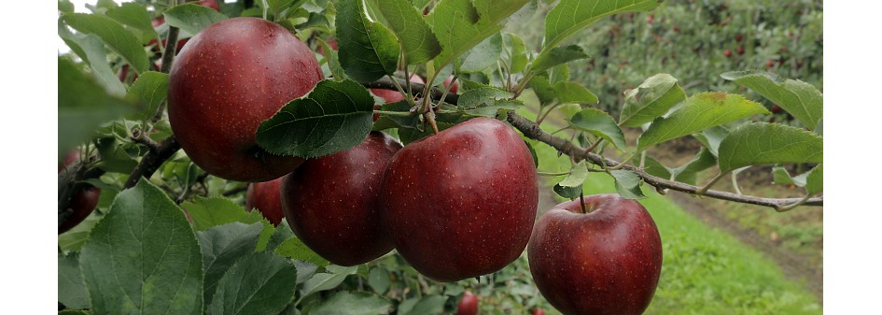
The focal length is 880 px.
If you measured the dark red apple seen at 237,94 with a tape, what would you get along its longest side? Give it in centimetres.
7.3

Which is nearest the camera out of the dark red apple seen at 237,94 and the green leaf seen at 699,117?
dark red apple

